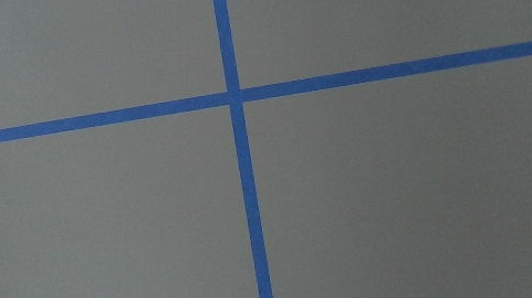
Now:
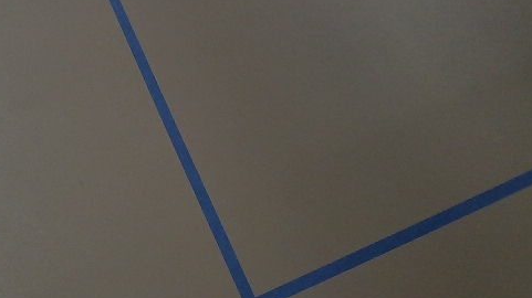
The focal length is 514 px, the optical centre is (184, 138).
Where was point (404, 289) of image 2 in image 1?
[387, 117]
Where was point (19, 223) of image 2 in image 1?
out of view
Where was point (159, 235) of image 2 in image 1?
[161, 4]
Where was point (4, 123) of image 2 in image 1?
out of view
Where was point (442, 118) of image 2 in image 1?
out of view
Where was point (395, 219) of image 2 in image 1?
[405, 49]
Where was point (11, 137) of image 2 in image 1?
out of view
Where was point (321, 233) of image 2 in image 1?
[326, 44]
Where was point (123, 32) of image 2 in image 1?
out of view
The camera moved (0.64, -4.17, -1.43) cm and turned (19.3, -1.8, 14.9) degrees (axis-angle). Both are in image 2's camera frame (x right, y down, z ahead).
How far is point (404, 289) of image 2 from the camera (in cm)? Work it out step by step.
In image 1: (387, 117)
Lens distortion: small
With the camera's turn undone = (387, 117) rotated by (-19.3, 1.8, -14.9) degrees = (422, 236)
Disparity in y = 236 - 289 = -53 px
Pixels from centre = 236 - 138 = 98 px
Depth = (focal length * move down - pixels from centre * move ahead) / disparity = (514 * (-4.17) - 98 * (-1.43)) / (-53) = (-2143.38 - (-140.14)) / (-53) = -2003.24 / (-53) = 37.8 cm
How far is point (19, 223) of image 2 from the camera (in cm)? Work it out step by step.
In image 1: out of view, so can't triangulate
Depth ~ 45.5 cm
